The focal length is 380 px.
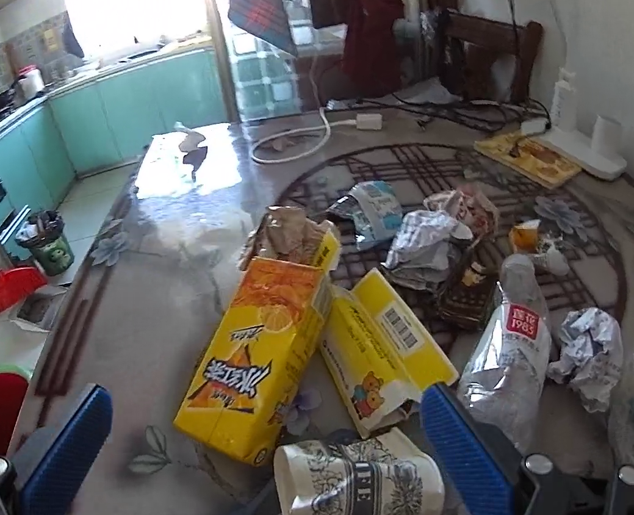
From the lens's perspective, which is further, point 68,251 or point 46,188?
point 46,188

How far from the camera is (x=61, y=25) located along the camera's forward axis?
211.6cm

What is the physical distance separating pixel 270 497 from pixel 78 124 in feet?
9.583

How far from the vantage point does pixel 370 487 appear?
0.165 m

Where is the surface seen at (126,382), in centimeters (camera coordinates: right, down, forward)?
(-15.5, 10.3, 26.9)

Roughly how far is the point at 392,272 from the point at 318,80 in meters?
0.988

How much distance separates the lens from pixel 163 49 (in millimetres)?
2239

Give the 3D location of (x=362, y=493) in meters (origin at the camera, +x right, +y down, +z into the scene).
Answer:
(0.027, 0.119, 0.163)

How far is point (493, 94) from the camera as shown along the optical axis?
881 mm

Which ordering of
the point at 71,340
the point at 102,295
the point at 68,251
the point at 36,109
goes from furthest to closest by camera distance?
the point at 36,109
the point at 68,251
the point at 102,295
the point at 71,340

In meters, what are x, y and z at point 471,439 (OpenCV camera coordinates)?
(0.041, 0.045, 0.082)

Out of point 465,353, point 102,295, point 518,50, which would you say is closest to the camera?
point 465,353

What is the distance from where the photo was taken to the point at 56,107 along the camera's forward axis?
212.3cm

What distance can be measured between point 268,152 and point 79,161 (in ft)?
8.580

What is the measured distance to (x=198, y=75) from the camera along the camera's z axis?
7.508 ft

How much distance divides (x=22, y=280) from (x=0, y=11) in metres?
2.661

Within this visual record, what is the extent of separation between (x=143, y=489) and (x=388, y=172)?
18.15 inches

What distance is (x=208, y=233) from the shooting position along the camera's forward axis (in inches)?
16.65

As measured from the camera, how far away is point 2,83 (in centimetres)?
203.8

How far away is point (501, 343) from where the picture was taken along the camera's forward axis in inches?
8.17

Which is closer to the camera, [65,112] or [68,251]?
[68,251]

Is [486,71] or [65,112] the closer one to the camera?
[486,71]

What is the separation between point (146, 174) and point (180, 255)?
0.881ft
